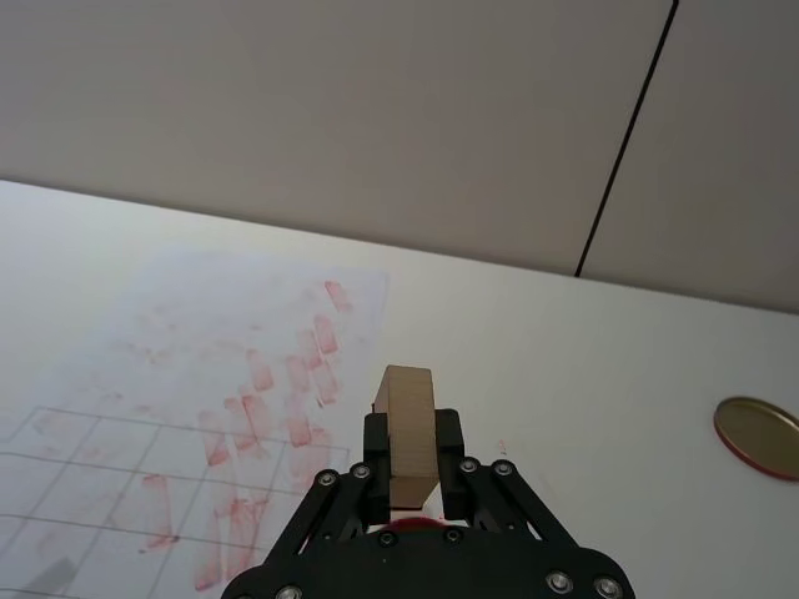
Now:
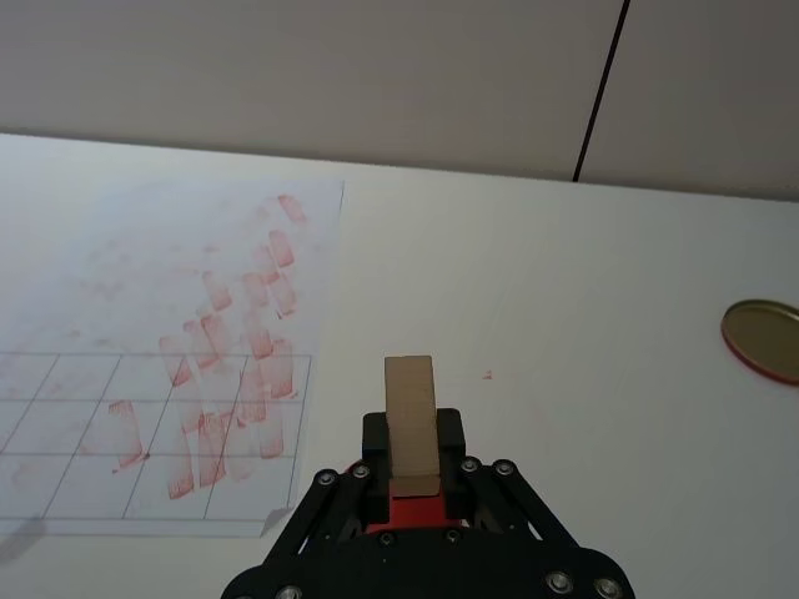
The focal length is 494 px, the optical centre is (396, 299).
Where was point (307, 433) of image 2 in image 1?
hidden
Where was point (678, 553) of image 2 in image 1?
out of view
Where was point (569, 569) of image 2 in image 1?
on the gripper
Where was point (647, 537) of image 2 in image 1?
out of view
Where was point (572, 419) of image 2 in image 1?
[581, 508]
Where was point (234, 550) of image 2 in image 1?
out of view
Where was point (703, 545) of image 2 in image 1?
out of view
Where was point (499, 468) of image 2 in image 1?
on the gripper
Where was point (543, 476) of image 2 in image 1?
hidden
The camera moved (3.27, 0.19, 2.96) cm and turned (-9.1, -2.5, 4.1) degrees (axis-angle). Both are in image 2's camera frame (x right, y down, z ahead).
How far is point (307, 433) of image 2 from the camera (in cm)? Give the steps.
Match in image 1: hidden, so can't triangulate
Estimated depth: about 26.2 cm
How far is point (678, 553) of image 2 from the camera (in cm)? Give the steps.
Match in image 1: out of view, so can't triangulate
Estimated depth: about 22.2 cm
